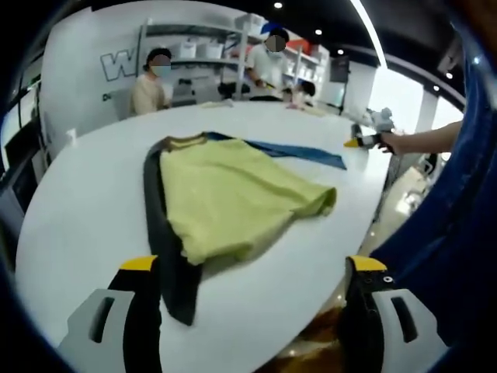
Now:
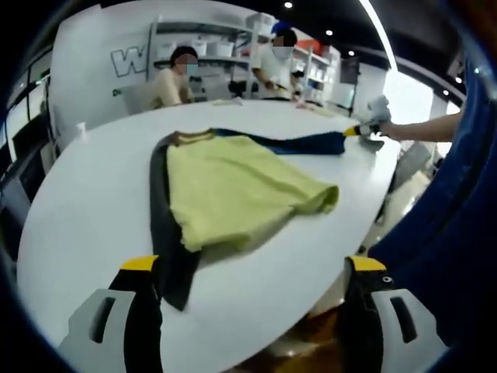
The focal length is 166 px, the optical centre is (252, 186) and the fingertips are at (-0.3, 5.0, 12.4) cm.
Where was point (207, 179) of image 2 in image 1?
[203, 186]
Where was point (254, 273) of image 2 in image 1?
[258, 282]
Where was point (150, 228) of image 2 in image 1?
[147, 237]
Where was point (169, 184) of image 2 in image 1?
[165, 192]
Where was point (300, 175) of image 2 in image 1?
[296, 178]
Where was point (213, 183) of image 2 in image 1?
[209, 190]
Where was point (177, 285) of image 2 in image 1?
[182, 300]
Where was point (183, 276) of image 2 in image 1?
[187, 290]
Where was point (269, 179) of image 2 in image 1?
[266, 183]
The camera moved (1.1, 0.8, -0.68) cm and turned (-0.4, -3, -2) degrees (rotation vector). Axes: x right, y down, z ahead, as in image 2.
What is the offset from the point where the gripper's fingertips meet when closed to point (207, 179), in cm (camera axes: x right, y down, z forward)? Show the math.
Match in image 1: (203, 186)
Lens distortion: small
Corrected for the turn = (203, 186) rotated by (0.4, 3, 2) degrees = (212, 183)
Parallax in x = 212 - 207 = 5 px, too small to triangulate
Estimated depth ≈ 31.0 cm
Right of the camera = (x - centre x) × depth / focal length = (207 - 252) × 31.0 / 166 = -8.4 cm
Down from the camera = (y - centre y) × depth / focal length = (179 - 186) × 31.0 / 166 = -1.3 cm
Offset = (right, down, depth) - fingertips = (-8.4, -1.3, 31.0) - (-0.3, 5.0, 12.4) = (-8.1, -6.3, 18.6) cm
Would the fingertips close on that exact spot? no
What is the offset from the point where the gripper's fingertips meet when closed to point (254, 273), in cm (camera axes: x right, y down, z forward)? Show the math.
Match in image 1: (258, 282)
Lens distortion: too large to triangulate
Estimated depth ≈ 18.5 cm
Right of the camera ≈ 0.3 cm
Down from the camera ≈ 10.8 cm
Offset = (right, down, depth) - fingertips = (0.3, 10.8, 18.5) - (-0.3, 5.0, 12.4) = (0.6, 5.8, 6.1) cm
Would the fingertips close on that exact spot? no
